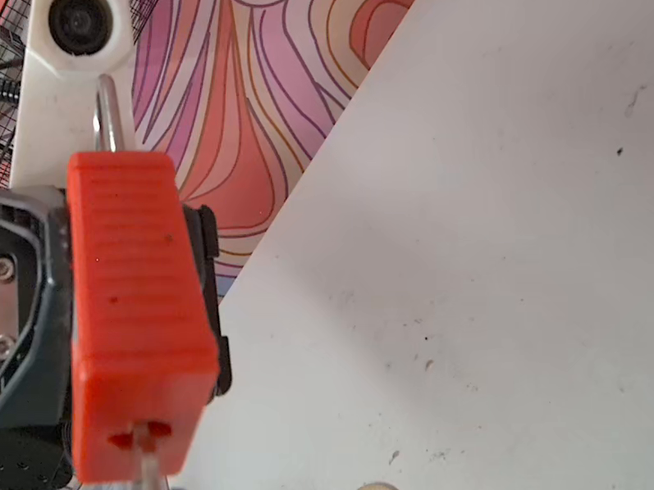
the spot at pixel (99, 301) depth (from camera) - 3.0 in
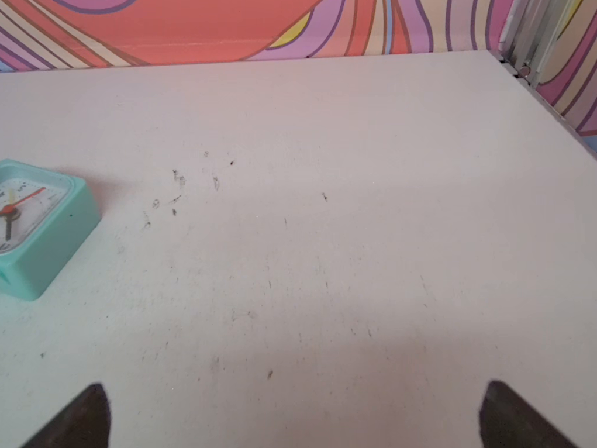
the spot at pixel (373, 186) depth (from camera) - 10.5 in
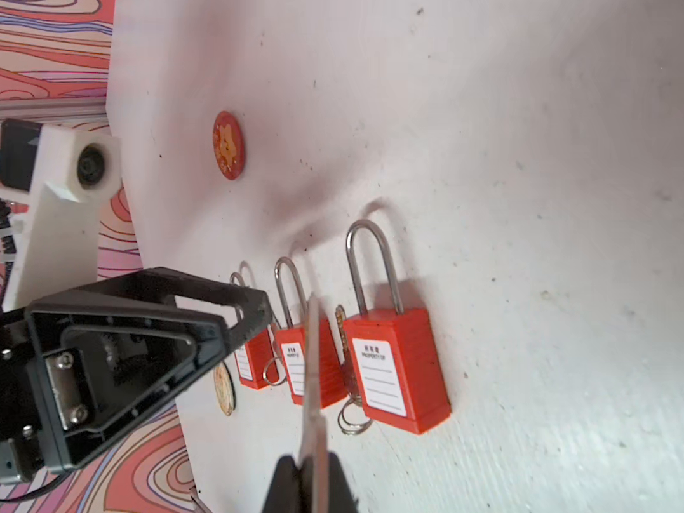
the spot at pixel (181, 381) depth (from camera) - 6.6 in
